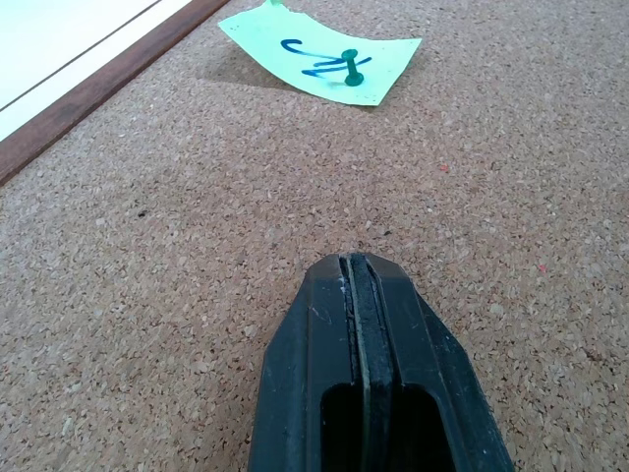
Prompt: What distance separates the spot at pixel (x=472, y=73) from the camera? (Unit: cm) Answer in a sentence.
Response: The spot at pixel (x=472, y=73) sits about 16.6 centimetres away.

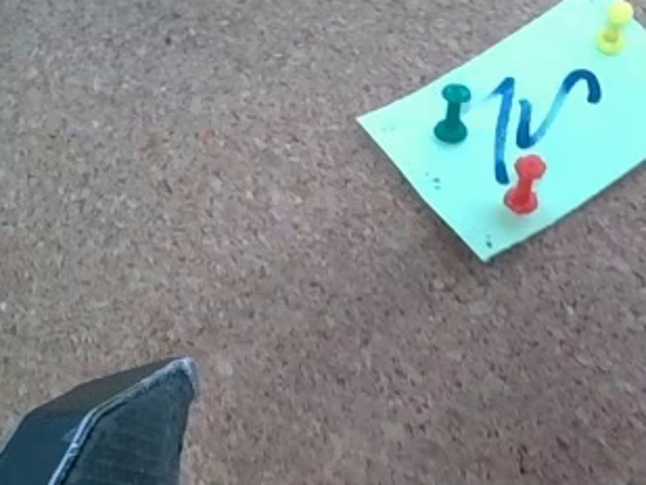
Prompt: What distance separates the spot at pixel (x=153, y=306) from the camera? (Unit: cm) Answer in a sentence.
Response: The spot at pixel (x=153, y=306) sits about 18.7 centimetres away.

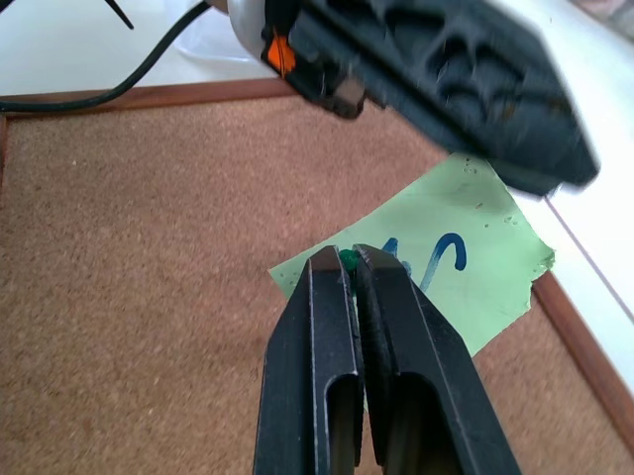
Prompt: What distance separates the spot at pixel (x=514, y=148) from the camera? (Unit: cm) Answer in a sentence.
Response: The spot at pixel (x=514, y=148) sits about 9.8 centimetres away.

